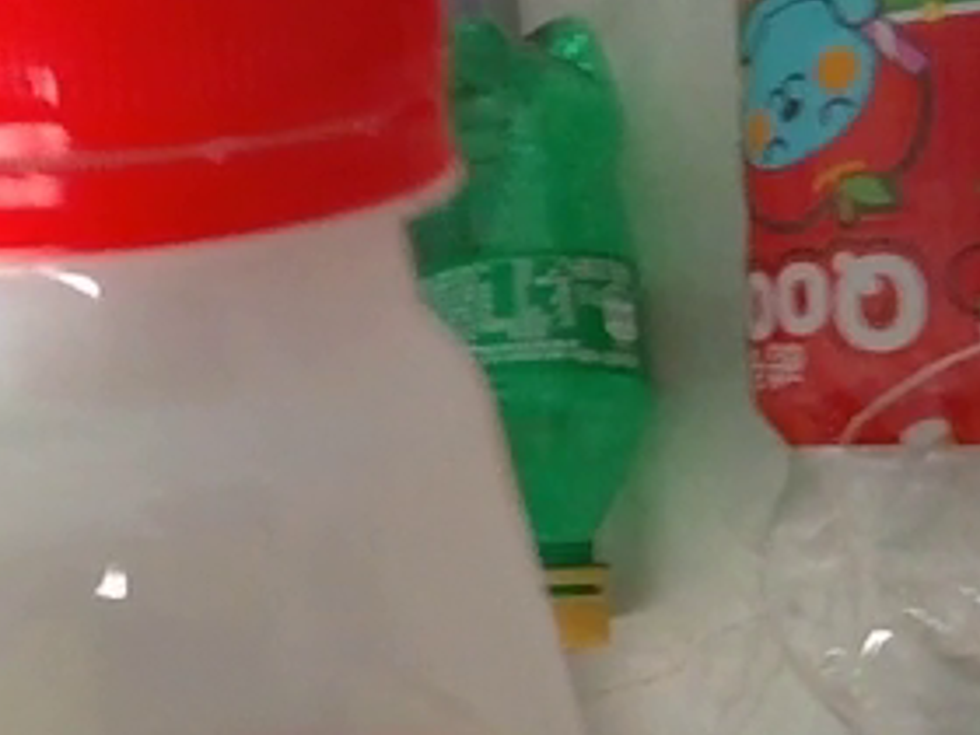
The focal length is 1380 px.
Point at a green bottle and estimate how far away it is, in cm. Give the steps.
Pixel: (530, 253)
Opposite edges: (502, 32), (566, 641)
Size in the image = √((566 − 502)² + (641 − 32)²) = 612 px
Real size ≈ 15.5 cm
Distance = focal length × real size / size in the image = 1380 × 15.5 / 612 = 35.0 cm
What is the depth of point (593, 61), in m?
0.359
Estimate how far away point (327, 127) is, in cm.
7.5
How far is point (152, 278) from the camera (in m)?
0.075
